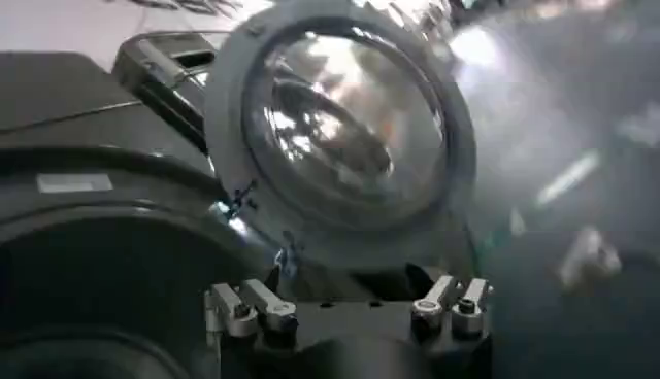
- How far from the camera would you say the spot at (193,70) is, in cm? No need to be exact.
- Roughly 64 cm
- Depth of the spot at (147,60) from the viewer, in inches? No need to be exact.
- Roughly 24 in
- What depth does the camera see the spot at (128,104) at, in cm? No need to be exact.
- Roughly 54 cm
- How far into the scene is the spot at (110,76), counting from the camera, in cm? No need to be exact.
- Roughly 57 cm
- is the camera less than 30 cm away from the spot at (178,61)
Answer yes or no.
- No
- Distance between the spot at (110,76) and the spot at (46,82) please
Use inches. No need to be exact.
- Roughly 4 in
